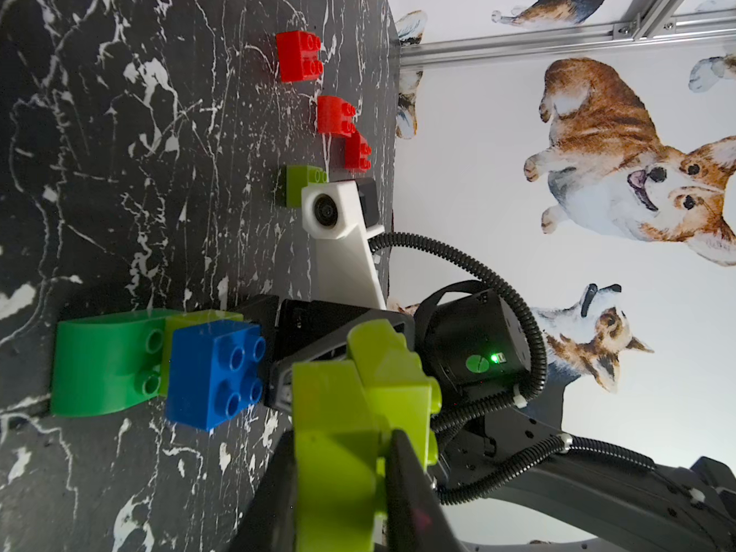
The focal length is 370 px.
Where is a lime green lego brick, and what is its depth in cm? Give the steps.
Location: (334, 419)
Edges: (297, 462), (376, 460)
Size in the image = sqrt((376 - 297)^2 + (462 - 460)^2) = 79 px
Physical size ≈ 1.8 cm
Distance from the camera = focal length * physical size / size in the image = 370 * 1.8 / 79 = 8.4 cm
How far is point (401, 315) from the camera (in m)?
0.229
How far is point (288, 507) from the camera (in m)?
0.069
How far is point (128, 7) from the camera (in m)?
0.156
